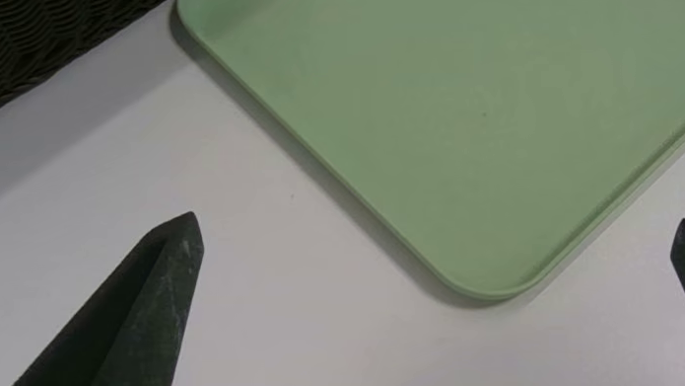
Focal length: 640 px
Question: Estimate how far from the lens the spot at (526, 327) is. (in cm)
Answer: Estimated at 29.1 centimetres.

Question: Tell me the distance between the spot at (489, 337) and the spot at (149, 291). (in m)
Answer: Roughly 0.221 metres.

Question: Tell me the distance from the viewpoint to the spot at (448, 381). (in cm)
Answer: The depth is 28.1 centimetres.

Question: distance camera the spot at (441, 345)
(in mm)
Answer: About 290 millimetres from the camera.

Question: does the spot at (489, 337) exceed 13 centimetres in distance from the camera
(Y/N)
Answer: Y

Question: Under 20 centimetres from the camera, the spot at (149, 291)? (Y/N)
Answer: Y

